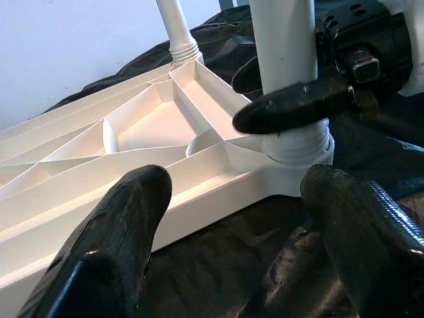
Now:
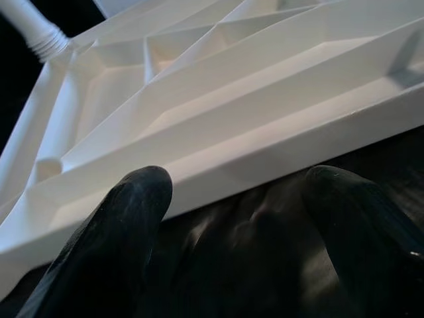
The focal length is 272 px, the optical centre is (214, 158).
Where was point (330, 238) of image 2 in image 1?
on the gripper
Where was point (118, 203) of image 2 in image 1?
on the gripper
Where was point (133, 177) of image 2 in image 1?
on the gripper
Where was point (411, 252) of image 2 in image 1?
on the gripper
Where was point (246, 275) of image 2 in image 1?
out of view
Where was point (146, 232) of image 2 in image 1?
on the gripper
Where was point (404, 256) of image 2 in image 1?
on the gripper
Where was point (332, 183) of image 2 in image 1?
on the gripper
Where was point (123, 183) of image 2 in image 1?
on the gripper
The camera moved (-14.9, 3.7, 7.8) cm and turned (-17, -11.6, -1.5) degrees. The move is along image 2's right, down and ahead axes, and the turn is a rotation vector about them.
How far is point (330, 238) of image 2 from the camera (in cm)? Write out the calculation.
In image 1: it moves with the camera, so can't triangulate
Estimated depth ≈ 8.5 cm
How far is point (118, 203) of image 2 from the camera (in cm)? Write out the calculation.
In image 1: it moves with the camera, so can't triangulate
Estimated depth ≈ 7.0 cm
